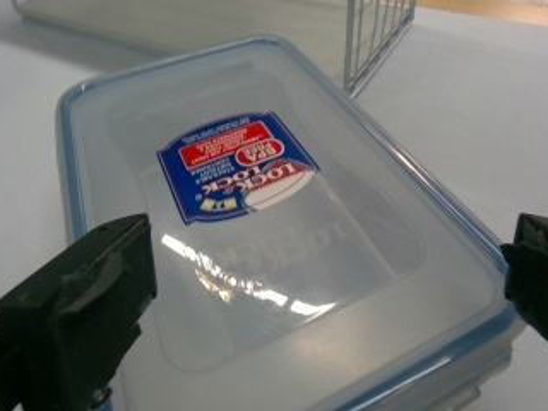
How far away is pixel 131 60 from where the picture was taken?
0.349 meters

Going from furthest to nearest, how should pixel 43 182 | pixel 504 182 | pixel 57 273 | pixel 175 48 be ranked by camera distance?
pixel 175 48
pixel 43 182
pixel 504 182
pixel 57 273

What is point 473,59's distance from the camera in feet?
0.983

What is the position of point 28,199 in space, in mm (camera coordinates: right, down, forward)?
(-155, -4, 244)

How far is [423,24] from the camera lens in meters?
0.343

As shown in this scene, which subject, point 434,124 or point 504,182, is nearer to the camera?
point 504,182

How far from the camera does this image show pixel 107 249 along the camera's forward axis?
76 millimetres

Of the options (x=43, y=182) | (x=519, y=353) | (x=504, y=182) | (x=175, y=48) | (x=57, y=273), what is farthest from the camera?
(x=175, y=48)

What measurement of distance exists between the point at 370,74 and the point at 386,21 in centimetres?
6.7

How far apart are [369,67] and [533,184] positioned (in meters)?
0.148

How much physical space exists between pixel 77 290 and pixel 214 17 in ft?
1.160

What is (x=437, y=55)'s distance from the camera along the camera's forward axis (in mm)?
308

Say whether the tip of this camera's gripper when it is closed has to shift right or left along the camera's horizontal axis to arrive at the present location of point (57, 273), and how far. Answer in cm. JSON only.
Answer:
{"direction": "left", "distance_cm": 5.4}

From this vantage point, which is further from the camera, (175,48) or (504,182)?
(175,48)

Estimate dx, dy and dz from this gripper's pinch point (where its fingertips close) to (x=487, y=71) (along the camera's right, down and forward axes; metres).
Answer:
(0.156, -0.115, 0.176)

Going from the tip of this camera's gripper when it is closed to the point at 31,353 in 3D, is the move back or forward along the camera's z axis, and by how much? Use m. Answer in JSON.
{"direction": "back", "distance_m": 0.052}

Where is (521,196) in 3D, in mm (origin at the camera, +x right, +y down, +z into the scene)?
(144, -5, 207)

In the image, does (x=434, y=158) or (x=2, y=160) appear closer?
(x=434, y=158)

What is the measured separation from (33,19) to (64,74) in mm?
139

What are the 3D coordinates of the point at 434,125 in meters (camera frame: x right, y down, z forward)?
(0.112, -0.056, 0.253)

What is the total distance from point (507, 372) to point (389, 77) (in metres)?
0.225

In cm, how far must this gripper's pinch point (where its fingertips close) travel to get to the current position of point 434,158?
15.4

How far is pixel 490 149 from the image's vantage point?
233 millimetres

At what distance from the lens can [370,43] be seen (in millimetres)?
300

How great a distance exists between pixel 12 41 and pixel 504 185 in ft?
1.534

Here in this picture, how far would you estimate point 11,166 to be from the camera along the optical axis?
0.871 ft

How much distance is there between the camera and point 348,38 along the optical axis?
239 millimetres
